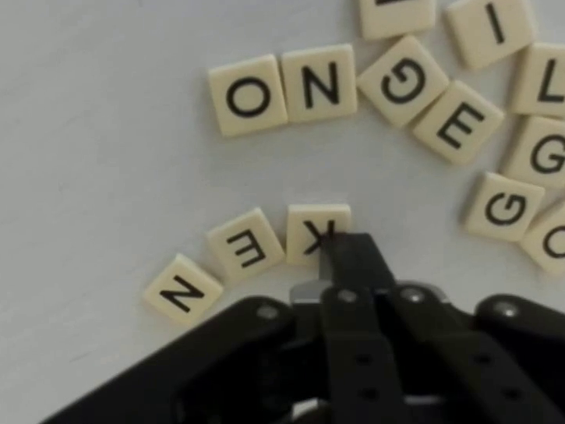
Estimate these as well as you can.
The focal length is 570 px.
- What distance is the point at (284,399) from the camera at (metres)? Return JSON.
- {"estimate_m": 0.125}
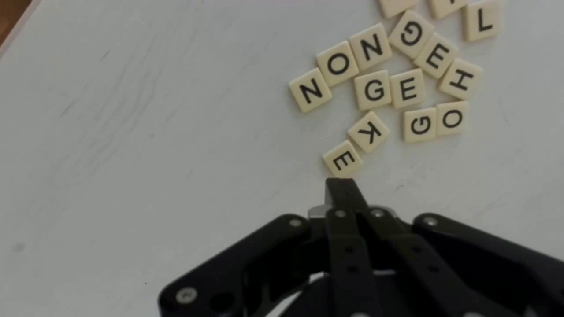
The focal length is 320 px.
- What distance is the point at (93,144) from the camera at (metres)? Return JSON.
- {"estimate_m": 0.185}
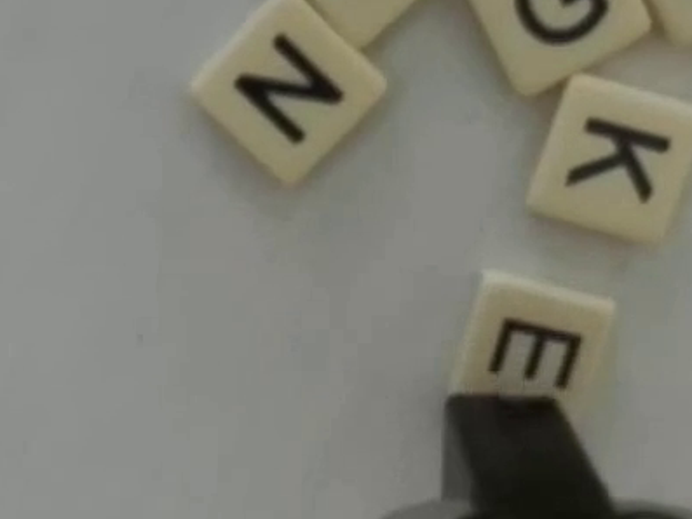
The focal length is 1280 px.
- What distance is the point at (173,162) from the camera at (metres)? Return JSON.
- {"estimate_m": 0.171}
